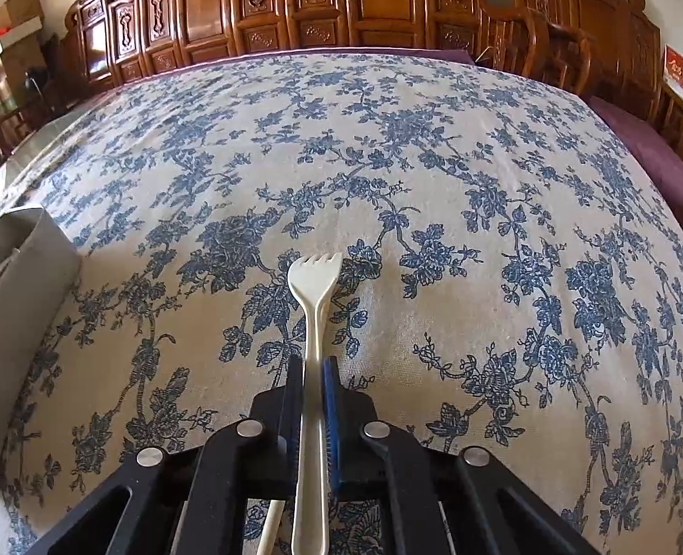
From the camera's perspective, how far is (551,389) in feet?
0.40

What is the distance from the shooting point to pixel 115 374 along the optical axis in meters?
0.13

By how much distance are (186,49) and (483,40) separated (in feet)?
3.70

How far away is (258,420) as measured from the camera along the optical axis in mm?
82

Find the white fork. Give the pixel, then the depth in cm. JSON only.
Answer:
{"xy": [313, 353], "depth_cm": 12.4}

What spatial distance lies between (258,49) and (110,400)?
49.65 inches

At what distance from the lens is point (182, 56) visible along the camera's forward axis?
989mm

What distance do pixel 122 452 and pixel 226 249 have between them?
0.13 m

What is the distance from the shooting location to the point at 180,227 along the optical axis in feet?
0.64

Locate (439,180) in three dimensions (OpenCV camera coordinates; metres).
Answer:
(0.070, -0.068, 0.212)

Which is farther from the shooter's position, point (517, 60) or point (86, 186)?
point (517, 60)

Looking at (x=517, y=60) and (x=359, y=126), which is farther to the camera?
(x=517, y=60)

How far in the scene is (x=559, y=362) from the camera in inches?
5.02

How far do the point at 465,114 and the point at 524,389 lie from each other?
0.902ft

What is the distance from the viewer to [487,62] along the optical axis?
27.92 inches

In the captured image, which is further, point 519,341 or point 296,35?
point 296,35

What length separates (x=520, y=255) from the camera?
0.17 metres

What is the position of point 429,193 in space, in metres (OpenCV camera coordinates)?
(0.059, -0.056, 0.203)
